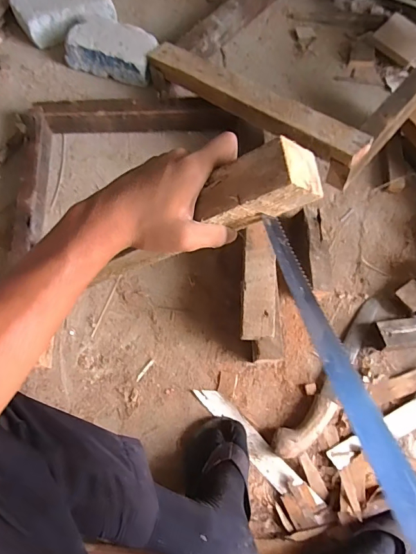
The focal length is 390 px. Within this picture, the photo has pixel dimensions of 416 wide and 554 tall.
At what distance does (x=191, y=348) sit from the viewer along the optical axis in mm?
736

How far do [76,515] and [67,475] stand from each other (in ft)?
0.17

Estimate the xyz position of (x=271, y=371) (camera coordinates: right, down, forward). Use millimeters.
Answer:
(117, 179, 728)

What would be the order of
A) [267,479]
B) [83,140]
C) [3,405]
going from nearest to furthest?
1. [3,405]
2. [267,479]
3. [83,140]

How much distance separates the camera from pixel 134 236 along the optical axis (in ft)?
1.05

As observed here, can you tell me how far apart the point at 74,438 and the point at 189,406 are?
0.915 ft

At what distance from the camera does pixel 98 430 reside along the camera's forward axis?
51.7 cm

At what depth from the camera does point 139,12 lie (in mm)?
1028

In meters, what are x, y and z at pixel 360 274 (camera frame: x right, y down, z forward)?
(0.304, -0.003, 0.805)

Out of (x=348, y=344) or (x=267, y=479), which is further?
(x=348, y=344)

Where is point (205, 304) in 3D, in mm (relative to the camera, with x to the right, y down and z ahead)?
(-6, 56, 765)

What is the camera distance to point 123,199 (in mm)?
314

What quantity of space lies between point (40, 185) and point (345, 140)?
0.58m

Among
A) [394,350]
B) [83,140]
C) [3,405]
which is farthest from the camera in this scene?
[83,140]

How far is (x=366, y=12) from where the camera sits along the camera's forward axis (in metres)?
1.05

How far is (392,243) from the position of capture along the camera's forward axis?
82.9 centimetres

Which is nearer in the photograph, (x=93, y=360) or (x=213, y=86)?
(x=93, y=360)

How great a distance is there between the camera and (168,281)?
78.0 cm

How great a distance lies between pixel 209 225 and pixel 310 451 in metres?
0.53

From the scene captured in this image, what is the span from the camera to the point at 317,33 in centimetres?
101.9

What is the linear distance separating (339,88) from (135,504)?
0.98 m

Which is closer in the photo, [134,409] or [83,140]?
[134,409]

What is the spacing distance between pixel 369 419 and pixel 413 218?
650mm
